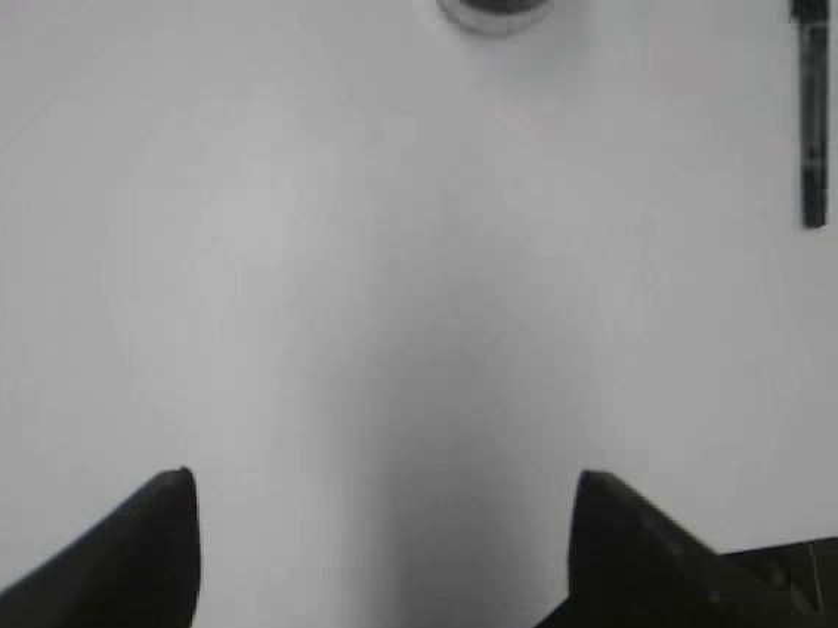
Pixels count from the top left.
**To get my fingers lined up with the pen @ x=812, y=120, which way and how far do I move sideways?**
Right by 20.1 centimeters

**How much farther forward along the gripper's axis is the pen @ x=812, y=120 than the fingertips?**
Around 25.0 centimeters

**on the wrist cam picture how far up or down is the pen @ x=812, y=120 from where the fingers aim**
Up by 4.4 centimeters

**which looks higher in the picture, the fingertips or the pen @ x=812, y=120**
The pen @ x=812, y=120

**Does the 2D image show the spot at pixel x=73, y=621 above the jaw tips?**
No

